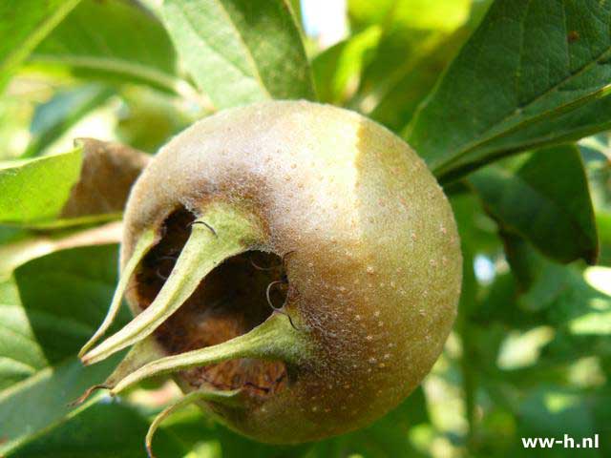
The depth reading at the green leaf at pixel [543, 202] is 15.3 centimeters.
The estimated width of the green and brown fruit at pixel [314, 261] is 4.0 centimeters.
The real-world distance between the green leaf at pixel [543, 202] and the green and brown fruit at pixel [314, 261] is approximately 5.4 centimeters.
